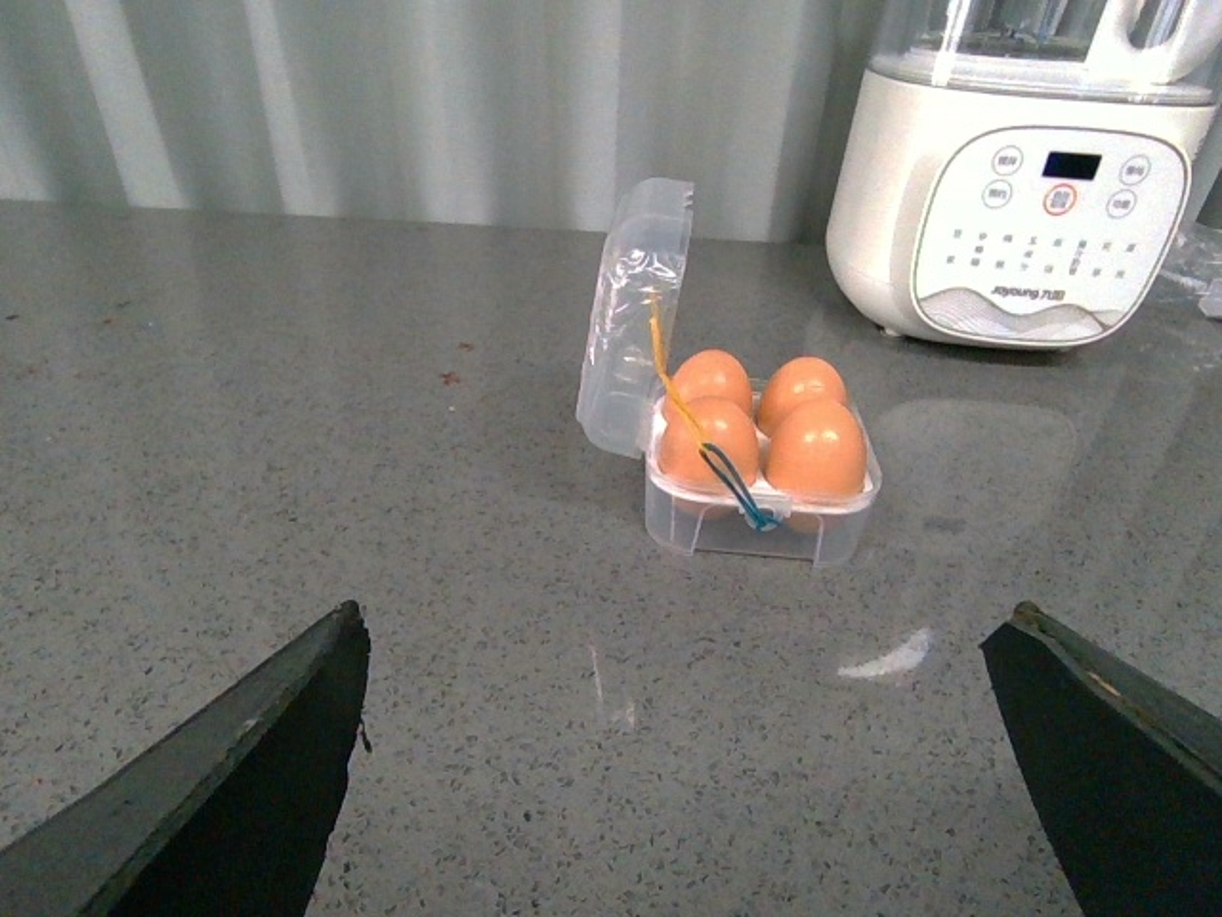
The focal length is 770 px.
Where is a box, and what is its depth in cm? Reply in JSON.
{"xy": [642, 266], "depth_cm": 27.4}
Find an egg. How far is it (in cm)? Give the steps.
Location: (808, 377)
Opposite edges: (761, 405), (839, 375)
Span in pixels = sqrt((839 - 761)^2 + (405 - 375)^2) = 84 px
Physical span ≈ 3.8 cm
Depth = focal length * physical span / span in pixels = 770 * 3.8 / 84 = 34.8 cm
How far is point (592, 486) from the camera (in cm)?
37.0
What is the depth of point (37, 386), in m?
0.430
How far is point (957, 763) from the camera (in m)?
0.247
